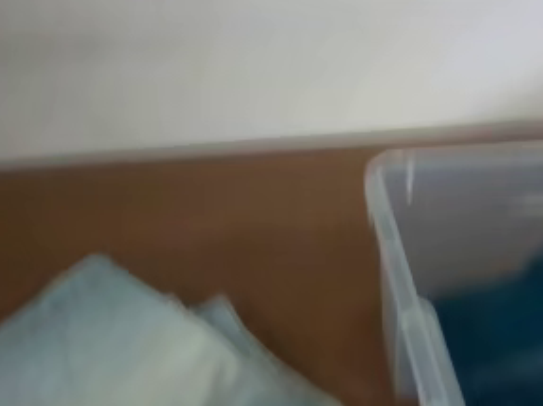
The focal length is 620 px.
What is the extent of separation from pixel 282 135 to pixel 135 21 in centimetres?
18.9

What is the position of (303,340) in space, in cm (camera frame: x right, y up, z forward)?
(2.3, -10.2, 44.8)

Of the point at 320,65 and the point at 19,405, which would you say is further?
the point at 320,65

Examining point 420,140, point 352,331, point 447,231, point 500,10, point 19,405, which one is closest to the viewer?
point 19,405

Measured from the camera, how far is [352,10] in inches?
23.42

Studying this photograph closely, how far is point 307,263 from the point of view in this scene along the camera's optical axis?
51.4cm

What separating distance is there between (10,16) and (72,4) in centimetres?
6.1

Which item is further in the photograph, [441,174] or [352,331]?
[352,331]

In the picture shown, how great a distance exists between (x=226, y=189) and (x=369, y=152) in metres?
0.156

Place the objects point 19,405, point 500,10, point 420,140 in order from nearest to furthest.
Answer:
point 19,405
point 500,10
point 420,140

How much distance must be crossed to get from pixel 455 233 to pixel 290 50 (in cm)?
28.1

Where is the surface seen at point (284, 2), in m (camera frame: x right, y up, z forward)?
(0.012, 0.186, 0.588)

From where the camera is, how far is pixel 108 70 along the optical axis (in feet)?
2.021

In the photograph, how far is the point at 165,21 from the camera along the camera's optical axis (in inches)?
23.26

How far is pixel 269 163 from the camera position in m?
0.638

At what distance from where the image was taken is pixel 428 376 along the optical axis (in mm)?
258

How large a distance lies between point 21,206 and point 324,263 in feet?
1.013

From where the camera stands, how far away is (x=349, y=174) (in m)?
0.614

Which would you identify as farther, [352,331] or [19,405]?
[352,331]

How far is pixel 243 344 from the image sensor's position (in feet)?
1.350

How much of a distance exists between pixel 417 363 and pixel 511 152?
0.177m

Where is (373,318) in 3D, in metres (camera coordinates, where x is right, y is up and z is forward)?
(0.077, -0.087, 0.461)

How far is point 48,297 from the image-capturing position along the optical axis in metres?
0.417
